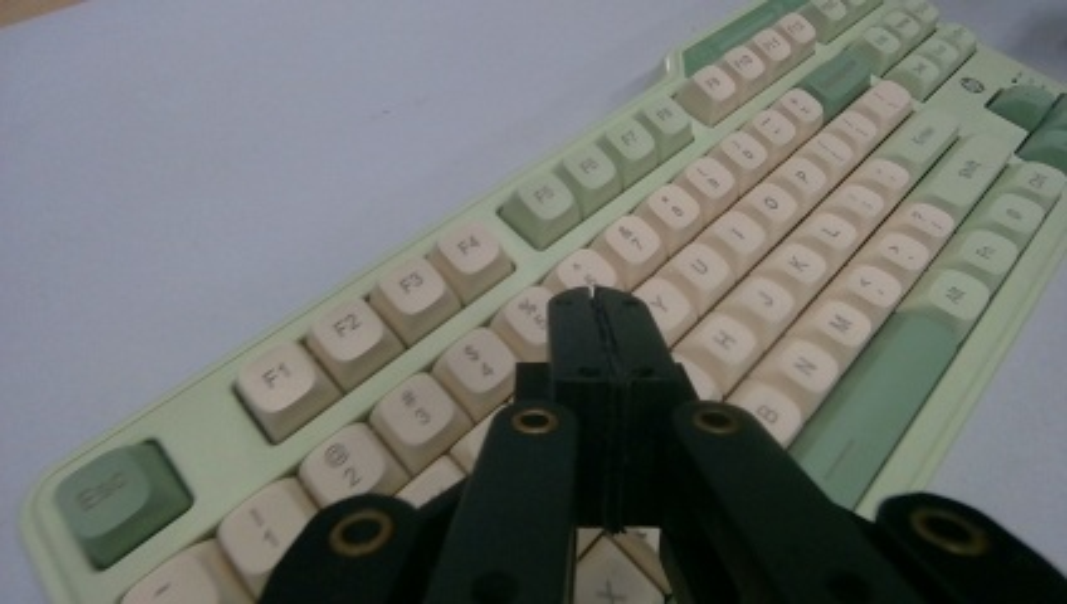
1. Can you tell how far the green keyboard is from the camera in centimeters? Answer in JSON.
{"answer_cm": 16.9}
